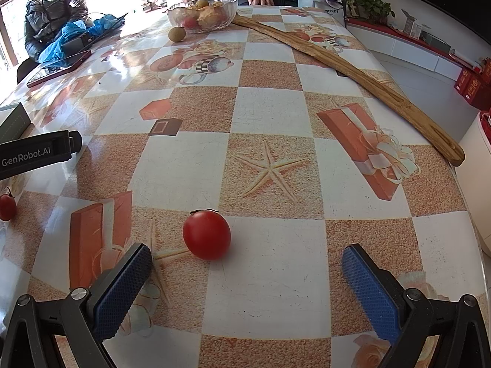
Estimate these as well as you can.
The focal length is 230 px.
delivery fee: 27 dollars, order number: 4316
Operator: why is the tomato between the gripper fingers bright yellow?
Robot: it isn't yellow, that tomato is red.
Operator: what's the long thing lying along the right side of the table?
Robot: a wooden stick
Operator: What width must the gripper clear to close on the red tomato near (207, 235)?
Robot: Probably around 0.9 inches.
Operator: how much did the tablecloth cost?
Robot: i can't tell what it cost from a photo.
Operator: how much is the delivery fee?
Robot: 27 dollars
